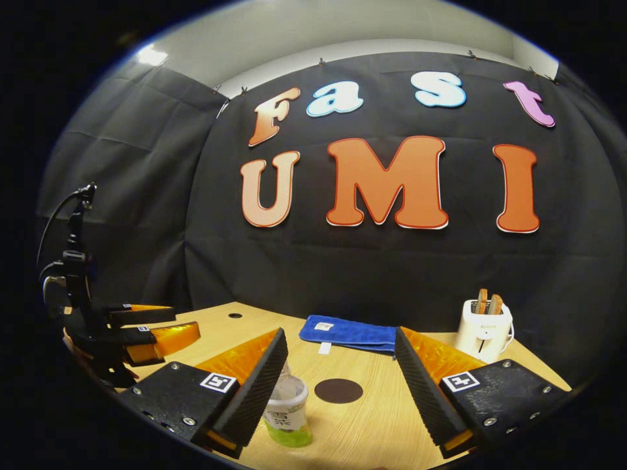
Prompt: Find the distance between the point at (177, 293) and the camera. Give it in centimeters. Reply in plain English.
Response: That's 78.8 cm.

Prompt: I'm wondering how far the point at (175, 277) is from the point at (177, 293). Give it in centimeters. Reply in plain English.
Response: Just about 8.3 cm.

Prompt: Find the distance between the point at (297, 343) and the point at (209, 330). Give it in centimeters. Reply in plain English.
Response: About 28.2 cm, straight-line.

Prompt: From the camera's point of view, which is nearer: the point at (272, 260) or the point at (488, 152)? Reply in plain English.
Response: The point at (488, 152) is nearer.

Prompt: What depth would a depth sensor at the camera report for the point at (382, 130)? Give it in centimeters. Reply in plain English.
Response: 54.6 cm or so.

